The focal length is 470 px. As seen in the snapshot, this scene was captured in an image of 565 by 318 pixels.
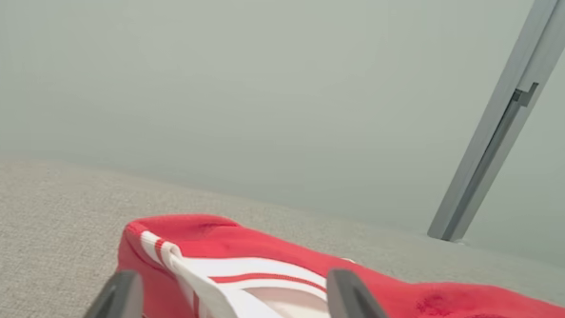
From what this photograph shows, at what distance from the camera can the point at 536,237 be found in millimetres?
806

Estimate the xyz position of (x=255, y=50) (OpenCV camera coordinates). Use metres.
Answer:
(-0.039, -0.146, 0.687)

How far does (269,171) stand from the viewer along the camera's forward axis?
2.446ft

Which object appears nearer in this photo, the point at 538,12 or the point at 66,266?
the point at 66,266

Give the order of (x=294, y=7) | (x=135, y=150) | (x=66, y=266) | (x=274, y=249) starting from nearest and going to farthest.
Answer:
(x=274, y=249), (x=66, y=266), (x=294, y=7), (x=135, y=150)

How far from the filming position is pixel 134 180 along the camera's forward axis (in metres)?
0.445

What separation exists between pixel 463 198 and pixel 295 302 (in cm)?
63.0

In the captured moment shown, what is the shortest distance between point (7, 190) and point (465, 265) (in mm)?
395

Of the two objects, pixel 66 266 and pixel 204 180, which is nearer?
pixel 66 266

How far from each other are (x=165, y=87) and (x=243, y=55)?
123mm

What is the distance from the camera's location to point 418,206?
773 millimetres

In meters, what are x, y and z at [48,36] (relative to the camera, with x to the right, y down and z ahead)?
(-0.329, -0.172, 0.674)

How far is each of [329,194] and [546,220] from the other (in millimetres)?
363

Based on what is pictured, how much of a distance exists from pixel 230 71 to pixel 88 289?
0.482 meters

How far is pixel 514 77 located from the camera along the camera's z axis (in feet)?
2.341

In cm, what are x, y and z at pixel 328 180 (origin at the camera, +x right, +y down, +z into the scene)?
(7.2, 3.5, 75.3)

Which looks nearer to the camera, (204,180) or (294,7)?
(294,7)

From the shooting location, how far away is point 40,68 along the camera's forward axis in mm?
687

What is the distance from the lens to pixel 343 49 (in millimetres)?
689

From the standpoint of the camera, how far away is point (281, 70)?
69.6 cm

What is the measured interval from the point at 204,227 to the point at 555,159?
69.9 cm

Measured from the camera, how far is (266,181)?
0.751 meters

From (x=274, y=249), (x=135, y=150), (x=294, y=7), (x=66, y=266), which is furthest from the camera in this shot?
(x=135, y=150)
